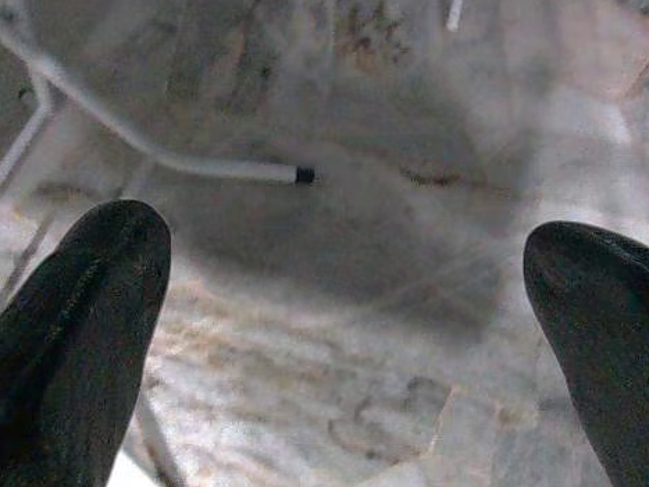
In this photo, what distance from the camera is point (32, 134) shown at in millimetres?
938

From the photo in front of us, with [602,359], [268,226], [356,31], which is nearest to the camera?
[602,359]

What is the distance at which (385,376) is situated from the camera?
74.7cm

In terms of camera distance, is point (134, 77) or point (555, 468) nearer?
point (555, 468)

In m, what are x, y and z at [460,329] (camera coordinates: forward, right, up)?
(0.762, 0.181, -0.113)

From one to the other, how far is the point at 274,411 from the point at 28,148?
24.07 inches

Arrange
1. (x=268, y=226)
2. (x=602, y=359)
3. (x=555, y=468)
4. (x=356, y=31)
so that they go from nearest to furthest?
(x=602, y=359)
(x=555, y=468)
(x=268, y=226)
(x=356, y=31)

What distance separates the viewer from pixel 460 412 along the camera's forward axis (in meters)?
0.723

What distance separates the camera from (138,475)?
68.5cm

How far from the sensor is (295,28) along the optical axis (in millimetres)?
998

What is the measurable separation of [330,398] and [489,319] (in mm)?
236

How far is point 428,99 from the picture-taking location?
0.907m

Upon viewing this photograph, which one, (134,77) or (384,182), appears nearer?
(384,182)

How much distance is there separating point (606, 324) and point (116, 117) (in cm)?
72.9

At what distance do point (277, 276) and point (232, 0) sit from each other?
1.868 feet

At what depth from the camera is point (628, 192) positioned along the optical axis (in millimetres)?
819

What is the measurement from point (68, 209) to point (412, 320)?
563mm

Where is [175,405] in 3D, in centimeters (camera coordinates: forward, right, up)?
(75.9, -19.7, -21.4)

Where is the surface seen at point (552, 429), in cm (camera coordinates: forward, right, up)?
(70.8, 27.9, -22.6)

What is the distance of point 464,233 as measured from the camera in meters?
0.817

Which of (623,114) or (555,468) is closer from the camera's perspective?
(555,468)

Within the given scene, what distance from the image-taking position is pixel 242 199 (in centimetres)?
86.9

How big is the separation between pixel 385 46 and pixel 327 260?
40.3 centimetres
